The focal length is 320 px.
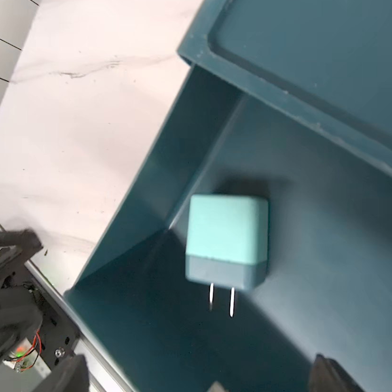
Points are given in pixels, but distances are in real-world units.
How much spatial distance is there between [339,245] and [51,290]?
1.400 feet

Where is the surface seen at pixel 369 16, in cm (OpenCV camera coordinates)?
(5.9, -5.6, 10.6)

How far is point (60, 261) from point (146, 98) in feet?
0.831

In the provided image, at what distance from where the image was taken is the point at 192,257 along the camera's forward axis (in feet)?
0.574

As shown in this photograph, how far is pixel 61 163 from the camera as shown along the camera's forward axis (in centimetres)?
48.7

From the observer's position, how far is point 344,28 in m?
0.109

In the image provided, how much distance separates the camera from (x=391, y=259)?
0.508ft

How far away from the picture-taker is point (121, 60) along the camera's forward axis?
448 millimetres

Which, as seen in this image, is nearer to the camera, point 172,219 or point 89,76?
point 172,219

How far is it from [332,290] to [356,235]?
3.0 centimetres

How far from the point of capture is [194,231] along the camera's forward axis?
6.91 inches

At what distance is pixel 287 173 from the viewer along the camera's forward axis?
0.580 feet

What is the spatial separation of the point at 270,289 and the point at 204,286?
0.133 feet

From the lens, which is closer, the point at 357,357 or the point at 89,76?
the point at 357,357

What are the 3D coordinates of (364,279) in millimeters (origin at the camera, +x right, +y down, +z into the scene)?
(85, 39, 160)

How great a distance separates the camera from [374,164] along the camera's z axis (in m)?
0.098

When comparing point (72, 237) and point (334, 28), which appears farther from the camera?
point (72, 237)
